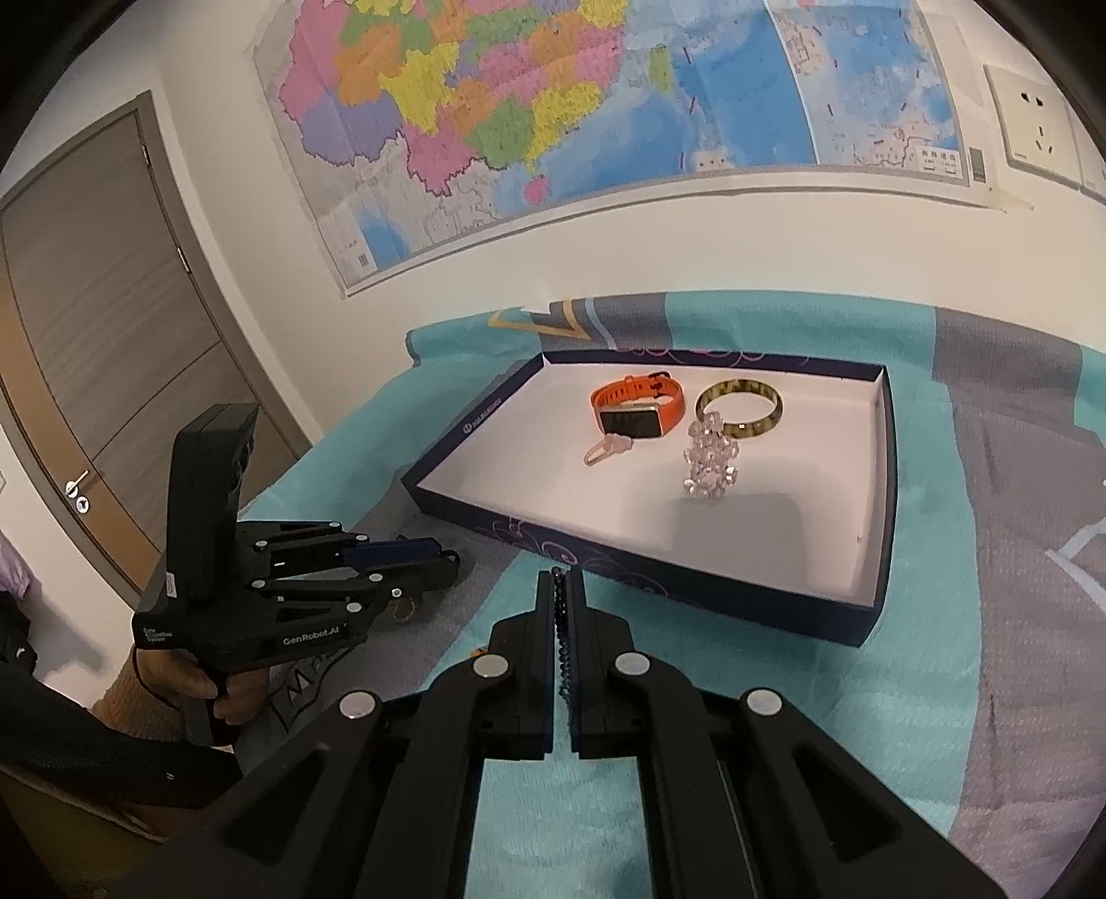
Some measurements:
Checking the map against the orange watch, the farther from the camera turns out to be the map.
A gripper closing on the orange watch needs an opening of about 6.2 cm.
The segment joining the orange watch located at 620,413 and the map located at 428,123 has a length of 43.3 cm.
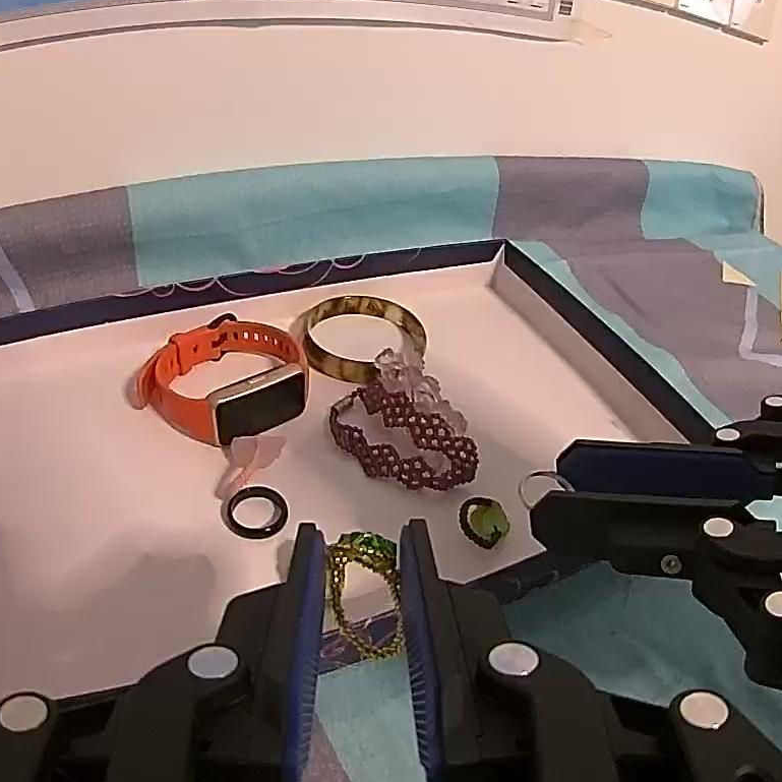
A gripper closing on the orange smartwatch needs an opening of about 7.0 cm.
